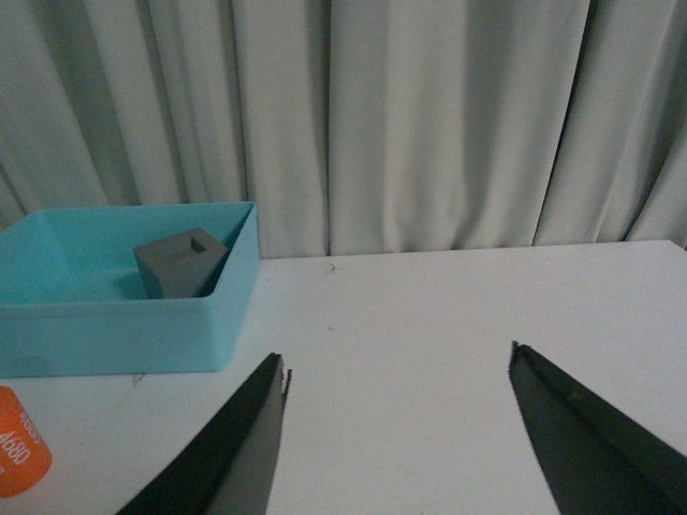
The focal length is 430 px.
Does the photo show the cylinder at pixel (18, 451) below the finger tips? Yes.
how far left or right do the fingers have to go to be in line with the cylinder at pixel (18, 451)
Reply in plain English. It comes to 26.5 centimeters to the left.
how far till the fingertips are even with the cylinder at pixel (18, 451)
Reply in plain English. 13.8 centimeters ahead.
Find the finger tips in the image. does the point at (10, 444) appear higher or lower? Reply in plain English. The point at (10, 444) is lower in the image.
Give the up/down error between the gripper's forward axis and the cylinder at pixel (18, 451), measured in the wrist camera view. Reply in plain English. Estimate: 22.6 centimeters down.
